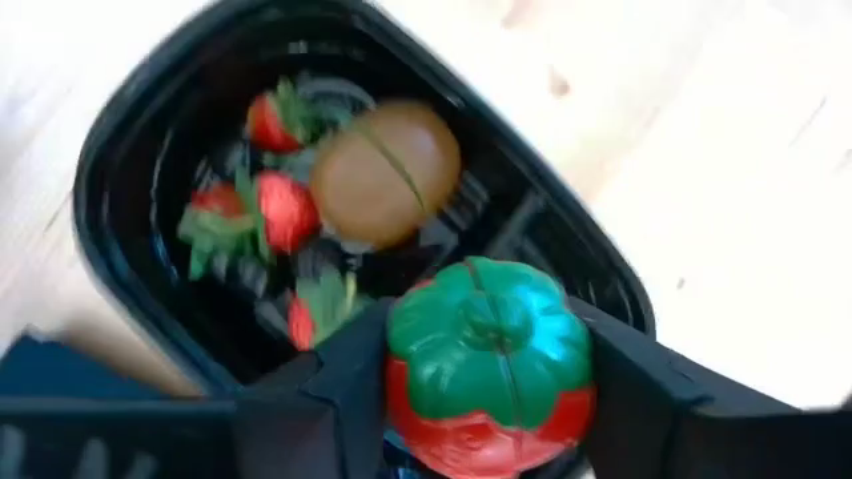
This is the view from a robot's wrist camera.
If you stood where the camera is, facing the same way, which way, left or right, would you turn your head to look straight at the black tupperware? left
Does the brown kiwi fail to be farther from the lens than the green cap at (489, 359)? no
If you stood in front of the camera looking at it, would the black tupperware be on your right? yes
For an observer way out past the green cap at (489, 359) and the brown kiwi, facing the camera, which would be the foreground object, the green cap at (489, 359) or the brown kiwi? the brown kiwi
